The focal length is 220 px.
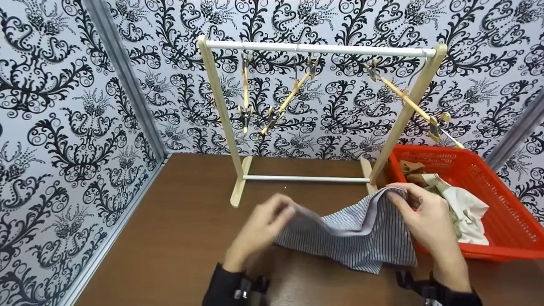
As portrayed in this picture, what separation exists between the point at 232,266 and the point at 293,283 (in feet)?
0.653

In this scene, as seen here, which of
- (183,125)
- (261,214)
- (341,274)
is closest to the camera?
(261,214)

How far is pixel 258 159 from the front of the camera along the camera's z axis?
33.19 inches

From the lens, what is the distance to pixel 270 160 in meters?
0.843

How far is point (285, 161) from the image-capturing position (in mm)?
830

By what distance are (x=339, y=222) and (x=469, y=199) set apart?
41.8 cm

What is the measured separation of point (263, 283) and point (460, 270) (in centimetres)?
32.1

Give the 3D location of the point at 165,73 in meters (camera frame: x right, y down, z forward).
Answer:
(-0.322, -0.237, 0.682)

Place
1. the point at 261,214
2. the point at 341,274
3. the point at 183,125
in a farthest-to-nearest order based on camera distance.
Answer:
the point at 183,125
the point at 341,274
the point at 261,214

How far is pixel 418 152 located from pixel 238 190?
2.056 feet

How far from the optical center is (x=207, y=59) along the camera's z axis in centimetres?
44.5

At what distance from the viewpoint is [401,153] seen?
788mm

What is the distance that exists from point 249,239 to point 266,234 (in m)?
0.033

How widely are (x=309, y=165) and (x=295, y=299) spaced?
1.420 feet

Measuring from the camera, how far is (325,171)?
0.785 m

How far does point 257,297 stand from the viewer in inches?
19.15

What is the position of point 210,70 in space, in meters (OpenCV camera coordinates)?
(-0.125, -0.169, 0.466)

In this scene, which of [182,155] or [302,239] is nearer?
[302,239]

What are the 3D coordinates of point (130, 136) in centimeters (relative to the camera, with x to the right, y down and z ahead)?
(-46.7, -4.8, 73.9)

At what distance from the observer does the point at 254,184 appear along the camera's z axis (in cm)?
75.4

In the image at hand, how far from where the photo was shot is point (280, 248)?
57.3cm
